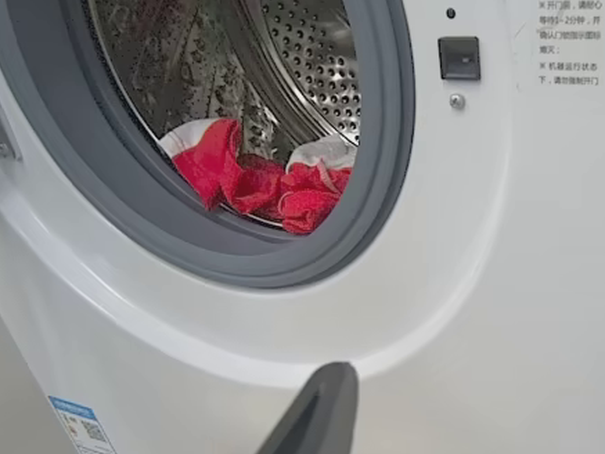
Of point <370, 298> and point <31, 74>, the one sitting further away is point <31, 74>.
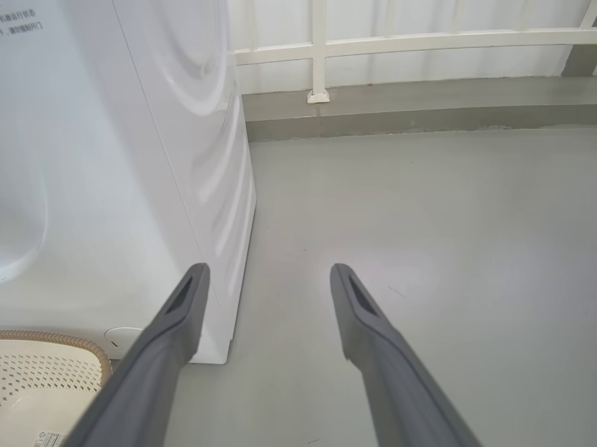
Of point <424, 301> and point <41, 74>, the one sitting further away is point <424, 301>.
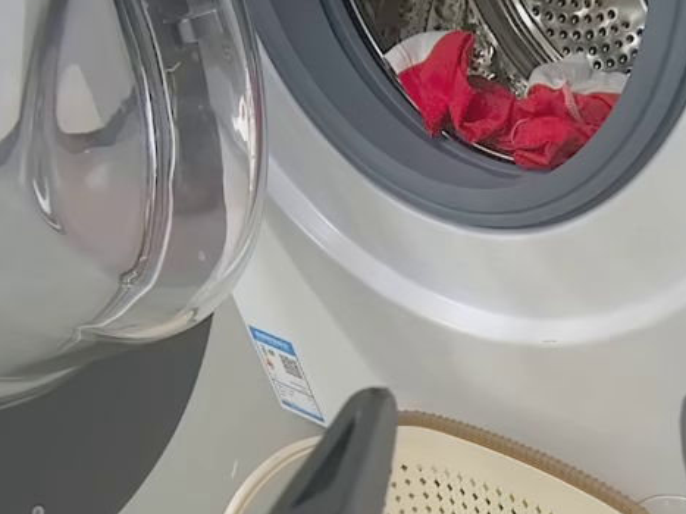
Of point <479, 282> and point <269, 447>, the one sitting further away is point <269, 447>.
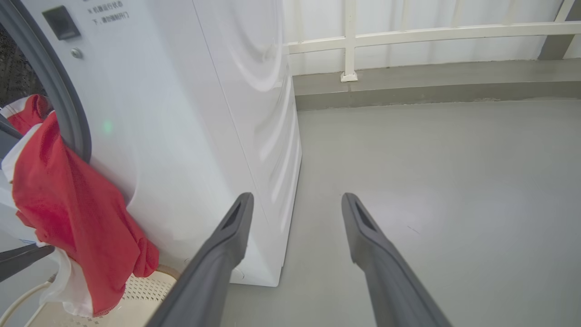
Of point <361, 134> and point <60, 82>, the one sitting further away is point <361, 134>.
